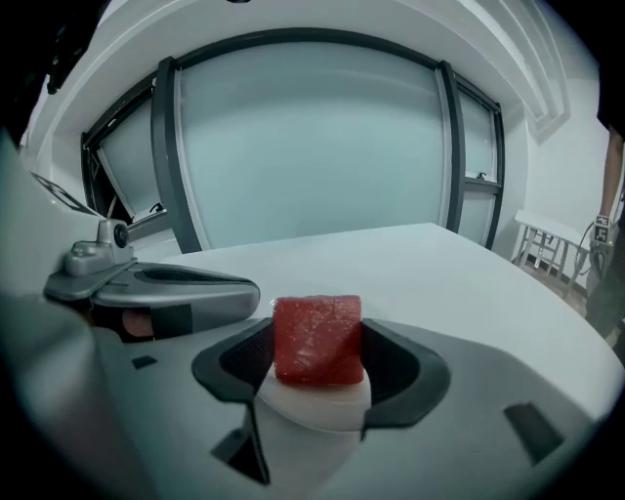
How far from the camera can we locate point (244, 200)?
25.81 inches

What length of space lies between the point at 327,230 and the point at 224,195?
55.5 centimetres

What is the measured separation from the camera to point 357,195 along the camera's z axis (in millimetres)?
736

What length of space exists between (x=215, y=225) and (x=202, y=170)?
0.279m

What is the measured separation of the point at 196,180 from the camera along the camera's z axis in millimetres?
571

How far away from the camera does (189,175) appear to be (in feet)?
1.817

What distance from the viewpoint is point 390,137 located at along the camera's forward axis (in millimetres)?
627

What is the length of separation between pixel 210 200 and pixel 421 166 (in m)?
1.192

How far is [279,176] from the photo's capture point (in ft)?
2.094

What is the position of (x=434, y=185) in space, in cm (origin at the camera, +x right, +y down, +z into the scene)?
(78.9, -42.0, 77.3)

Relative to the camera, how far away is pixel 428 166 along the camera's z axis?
2.350 ft

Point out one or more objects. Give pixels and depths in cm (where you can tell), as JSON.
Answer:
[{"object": "meat", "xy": [317, 339], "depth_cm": 8.4}, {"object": "plate", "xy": [312, 403]}]

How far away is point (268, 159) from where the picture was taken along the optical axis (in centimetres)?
59.9

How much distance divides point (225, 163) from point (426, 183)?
3.740ft

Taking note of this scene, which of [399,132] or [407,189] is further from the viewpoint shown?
[407,189]

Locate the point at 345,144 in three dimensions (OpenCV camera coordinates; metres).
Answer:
(0.149, -0.506, 0.620)

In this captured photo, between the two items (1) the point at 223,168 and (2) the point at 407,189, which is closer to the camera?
(1) the point at 223,168
